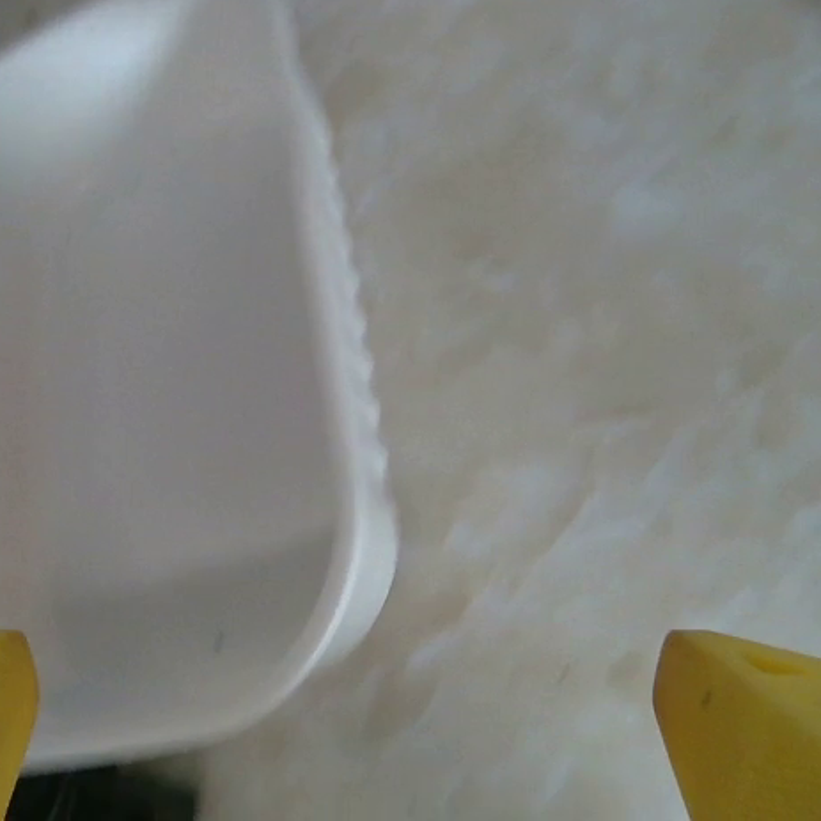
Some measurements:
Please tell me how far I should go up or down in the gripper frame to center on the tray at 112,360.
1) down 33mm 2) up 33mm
1
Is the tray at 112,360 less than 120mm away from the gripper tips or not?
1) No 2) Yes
1
